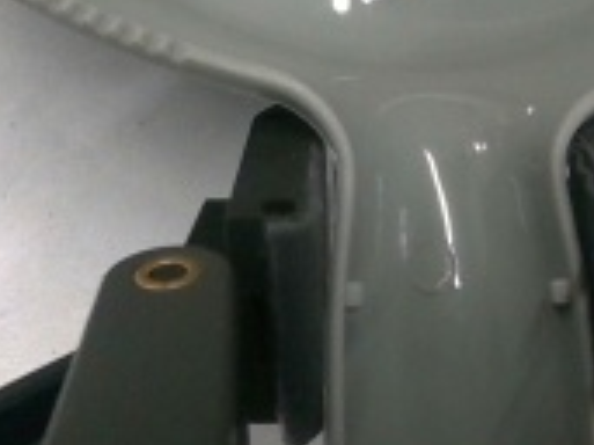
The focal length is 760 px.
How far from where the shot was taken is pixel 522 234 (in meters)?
0.09

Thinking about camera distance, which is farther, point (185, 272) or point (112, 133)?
point (112, 133)

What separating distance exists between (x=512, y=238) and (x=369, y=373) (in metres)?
0.02

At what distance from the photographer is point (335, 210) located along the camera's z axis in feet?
0.30

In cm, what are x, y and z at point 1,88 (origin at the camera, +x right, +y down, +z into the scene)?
(-4.6, -2.1, 12.5)

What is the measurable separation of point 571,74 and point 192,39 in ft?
0.17

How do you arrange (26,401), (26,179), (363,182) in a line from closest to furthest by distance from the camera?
(26,401) → (363,182) → (26,179)

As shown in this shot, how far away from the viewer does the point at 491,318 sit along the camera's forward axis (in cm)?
8.6

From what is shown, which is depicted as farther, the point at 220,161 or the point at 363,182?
the point at 220,161

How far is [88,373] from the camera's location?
0.217 ft

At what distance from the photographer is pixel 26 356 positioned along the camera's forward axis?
0.12 metres

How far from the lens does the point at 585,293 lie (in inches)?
3.37

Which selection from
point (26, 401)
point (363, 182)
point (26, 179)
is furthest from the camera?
point (26, 179)

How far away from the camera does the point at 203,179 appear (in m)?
0.12

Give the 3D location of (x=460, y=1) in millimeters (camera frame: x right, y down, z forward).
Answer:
(27, -37, 124)

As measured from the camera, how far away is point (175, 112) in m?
0.13

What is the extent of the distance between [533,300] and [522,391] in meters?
0.01

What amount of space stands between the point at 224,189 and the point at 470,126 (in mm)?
44

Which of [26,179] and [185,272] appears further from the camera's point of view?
[26,179]

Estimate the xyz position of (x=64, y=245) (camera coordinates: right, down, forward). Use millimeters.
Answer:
(-35, 4, 121)

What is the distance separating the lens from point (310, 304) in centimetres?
8.4

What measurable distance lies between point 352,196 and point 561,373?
0.03 meters
